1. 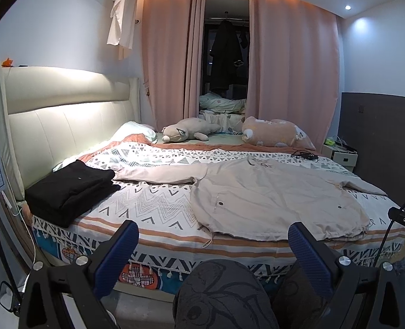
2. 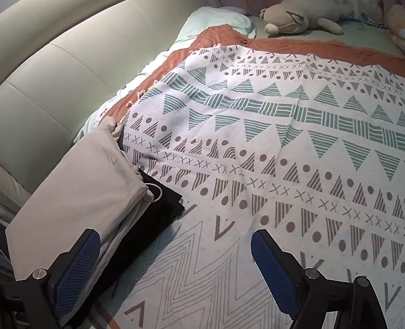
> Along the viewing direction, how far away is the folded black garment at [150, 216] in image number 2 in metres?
approx. 0.35 m
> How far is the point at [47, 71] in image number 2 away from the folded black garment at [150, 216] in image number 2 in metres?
approx. 0.68 m
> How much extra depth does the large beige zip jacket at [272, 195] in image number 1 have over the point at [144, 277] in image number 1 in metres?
approx. 0.20 m
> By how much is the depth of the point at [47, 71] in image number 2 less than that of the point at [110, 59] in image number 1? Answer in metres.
0.83 m
